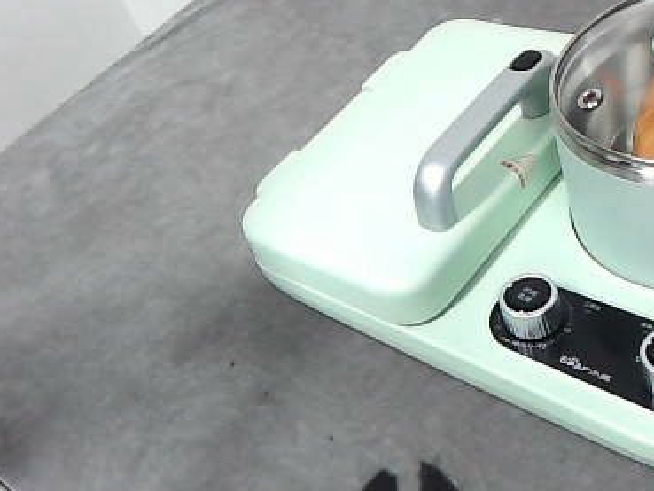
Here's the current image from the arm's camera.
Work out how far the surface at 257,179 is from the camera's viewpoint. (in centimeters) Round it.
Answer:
It's roughly 73cm from the lens.
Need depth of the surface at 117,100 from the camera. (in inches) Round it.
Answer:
36in, roughly.
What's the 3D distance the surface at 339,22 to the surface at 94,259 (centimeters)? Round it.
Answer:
The distance is about 37cm.
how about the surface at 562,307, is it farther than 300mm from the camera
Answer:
yes
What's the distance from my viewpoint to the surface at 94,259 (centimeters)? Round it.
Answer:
It's roughly 73cm from the lens.
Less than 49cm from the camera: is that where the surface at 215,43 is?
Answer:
no
